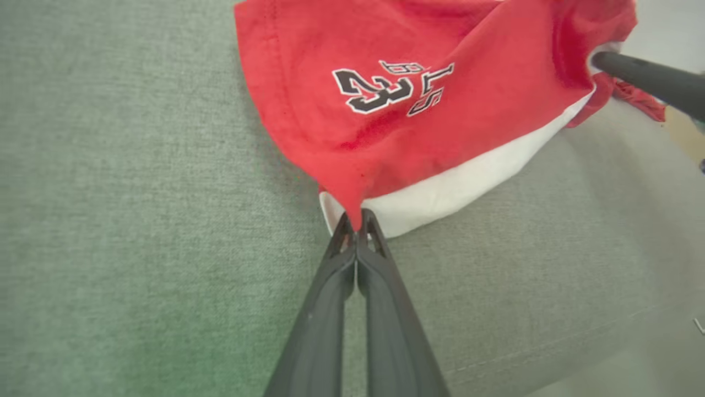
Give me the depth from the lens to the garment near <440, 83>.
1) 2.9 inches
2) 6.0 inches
2
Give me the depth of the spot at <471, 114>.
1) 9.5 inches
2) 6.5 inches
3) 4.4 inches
2
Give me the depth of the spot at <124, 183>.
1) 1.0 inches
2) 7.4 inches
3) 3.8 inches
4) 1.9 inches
3
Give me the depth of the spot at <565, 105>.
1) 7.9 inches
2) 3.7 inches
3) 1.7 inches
1
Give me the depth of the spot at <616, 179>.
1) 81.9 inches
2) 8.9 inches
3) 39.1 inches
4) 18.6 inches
2
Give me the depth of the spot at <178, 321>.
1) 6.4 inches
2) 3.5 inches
2
